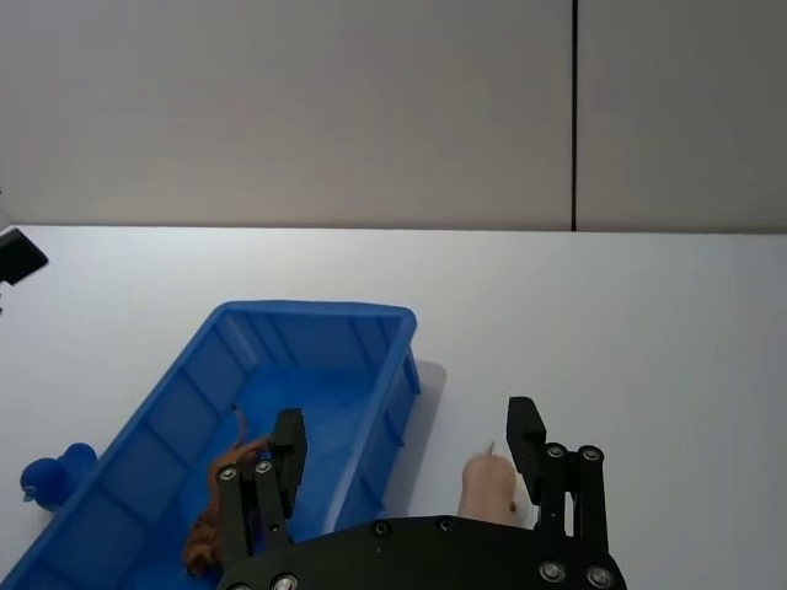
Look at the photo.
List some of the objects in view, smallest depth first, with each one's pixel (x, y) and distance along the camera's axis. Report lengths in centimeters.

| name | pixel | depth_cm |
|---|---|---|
| beige rubber toy | [488, 478] | 26.4 |
| brown toy animal | [202, 554] | 28.8 |
| blue rubber toy | [48, 482] | 35.7 |
| blue plastic bin | [351, 370] | 40.5 |

